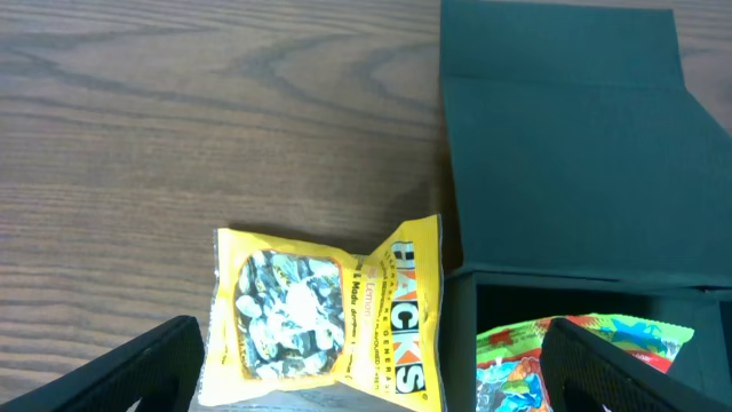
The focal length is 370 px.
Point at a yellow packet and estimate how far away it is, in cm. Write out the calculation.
Pixel: (326, 314)
Endpoints: (212, 313), (439, 313)
Size in the image = 439 - 212 = 227 px
Physical size ≈ 14.8 cm
Distance from the camera = focal length × physical size / size in the image = 370 × 14.8 / 227 = 24.1 cm
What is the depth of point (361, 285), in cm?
22.5
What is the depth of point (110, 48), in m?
0.315
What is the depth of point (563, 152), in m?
0.243
